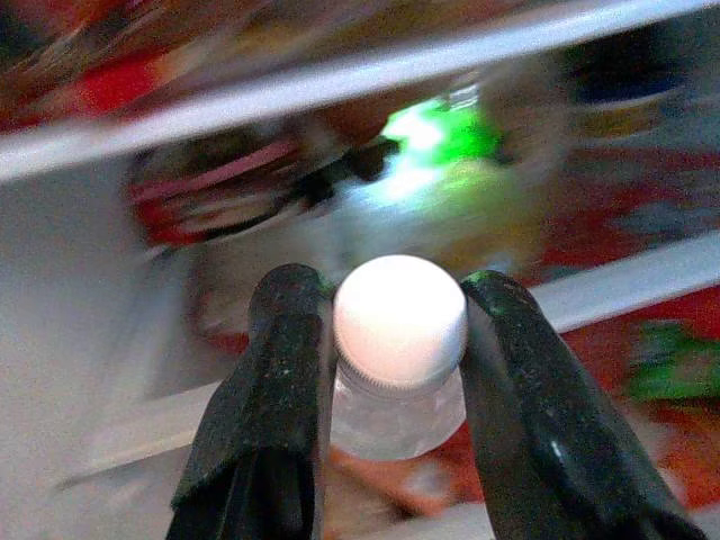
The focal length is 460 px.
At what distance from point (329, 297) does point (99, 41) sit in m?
0.141

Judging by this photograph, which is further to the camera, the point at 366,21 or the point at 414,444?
the point at 366,21

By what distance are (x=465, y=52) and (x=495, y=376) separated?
5.33 inches

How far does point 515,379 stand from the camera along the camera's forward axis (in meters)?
0.064

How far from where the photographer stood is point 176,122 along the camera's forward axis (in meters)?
0.165

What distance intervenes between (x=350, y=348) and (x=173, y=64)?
0.133 m

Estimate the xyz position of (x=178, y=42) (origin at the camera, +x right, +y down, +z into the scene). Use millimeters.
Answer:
(-66, -80, 161)

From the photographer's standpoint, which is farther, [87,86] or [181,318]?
[181,318]

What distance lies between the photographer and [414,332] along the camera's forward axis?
8.6cm

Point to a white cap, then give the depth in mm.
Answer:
[399,326], 86 mm

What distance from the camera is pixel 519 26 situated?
16.4 cm

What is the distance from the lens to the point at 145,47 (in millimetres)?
162

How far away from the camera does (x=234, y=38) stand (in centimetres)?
16.0

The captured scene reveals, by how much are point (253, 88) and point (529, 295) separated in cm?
12.5

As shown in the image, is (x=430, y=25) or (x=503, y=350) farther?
(x=430, y=25)

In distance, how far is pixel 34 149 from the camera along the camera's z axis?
0.160 m

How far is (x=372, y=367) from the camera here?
8.4 centimetres

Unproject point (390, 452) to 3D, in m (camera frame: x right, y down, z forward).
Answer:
(0.007, 0.045, 0.113)
